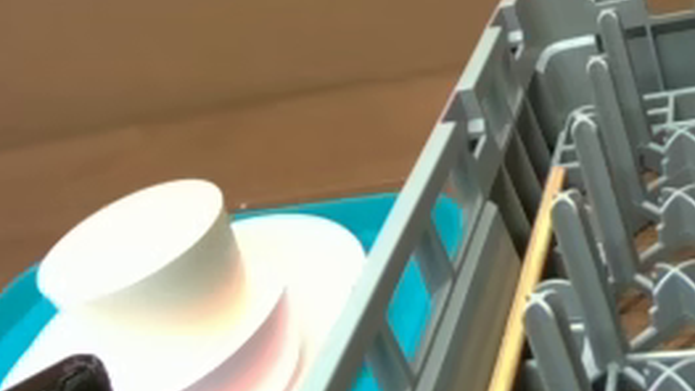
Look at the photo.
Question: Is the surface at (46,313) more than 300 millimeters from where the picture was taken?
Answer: yes

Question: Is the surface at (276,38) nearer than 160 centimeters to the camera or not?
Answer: yes

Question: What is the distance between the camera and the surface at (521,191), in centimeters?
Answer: 41.4 centimeters, roughly.

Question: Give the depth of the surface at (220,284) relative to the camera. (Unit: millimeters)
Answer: Approximately 371 millimeters.

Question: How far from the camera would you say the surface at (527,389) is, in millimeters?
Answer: Around 335 millimeters.

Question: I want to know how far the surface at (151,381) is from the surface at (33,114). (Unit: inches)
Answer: Roughly 21.7 inches in a straight line.

